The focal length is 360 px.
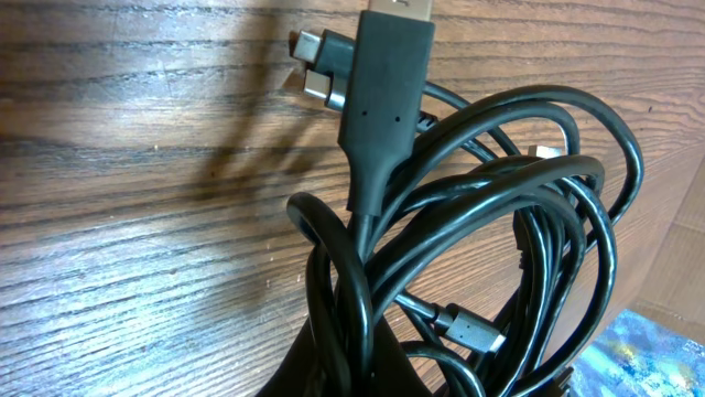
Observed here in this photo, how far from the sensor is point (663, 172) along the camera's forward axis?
0.481 m

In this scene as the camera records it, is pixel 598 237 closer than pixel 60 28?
No

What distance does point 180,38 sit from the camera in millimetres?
85

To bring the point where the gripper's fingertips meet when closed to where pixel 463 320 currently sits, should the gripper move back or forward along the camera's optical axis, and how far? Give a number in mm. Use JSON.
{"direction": "forward", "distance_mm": 29}

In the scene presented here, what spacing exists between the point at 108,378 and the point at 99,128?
0.244 feet

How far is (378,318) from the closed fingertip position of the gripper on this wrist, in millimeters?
17

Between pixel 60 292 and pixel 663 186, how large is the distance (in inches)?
26.64

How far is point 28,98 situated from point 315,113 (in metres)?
0.070

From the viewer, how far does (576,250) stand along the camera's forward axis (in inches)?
4.88

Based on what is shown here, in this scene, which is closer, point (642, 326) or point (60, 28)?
point (60, 28)

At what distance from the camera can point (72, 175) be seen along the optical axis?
0.269 ft

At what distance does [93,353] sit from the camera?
0.099 metres

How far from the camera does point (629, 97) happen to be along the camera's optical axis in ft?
0.956

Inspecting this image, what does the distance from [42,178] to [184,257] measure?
0.130ft

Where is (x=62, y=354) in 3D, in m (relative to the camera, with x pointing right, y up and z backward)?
(-0.078, -0.041, -0.094)

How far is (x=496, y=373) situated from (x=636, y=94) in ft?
0.958

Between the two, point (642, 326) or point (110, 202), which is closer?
point (110, 202)

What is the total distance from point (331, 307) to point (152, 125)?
0.062 m

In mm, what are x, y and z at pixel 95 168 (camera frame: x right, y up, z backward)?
(-61, 7, -84)

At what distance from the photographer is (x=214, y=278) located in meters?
0.114

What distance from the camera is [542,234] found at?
11.9 centimetres

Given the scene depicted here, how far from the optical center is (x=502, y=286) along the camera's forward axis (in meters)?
0.271

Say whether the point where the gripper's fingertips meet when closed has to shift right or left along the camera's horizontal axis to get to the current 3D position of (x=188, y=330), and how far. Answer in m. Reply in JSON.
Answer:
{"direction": "left", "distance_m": 0.053}

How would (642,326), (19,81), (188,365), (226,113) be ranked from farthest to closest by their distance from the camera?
1. (642,326)
2. (188,365)
3. (226,113)
4. (19,81)

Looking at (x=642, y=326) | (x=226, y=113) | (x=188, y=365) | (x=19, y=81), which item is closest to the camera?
(x=19, y=81)

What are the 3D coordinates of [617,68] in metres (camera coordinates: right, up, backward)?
(0.189, 0.093, -0.254)

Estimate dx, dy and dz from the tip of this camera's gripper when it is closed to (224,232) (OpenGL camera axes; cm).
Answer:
(-3.9, 2.3, -1.6)
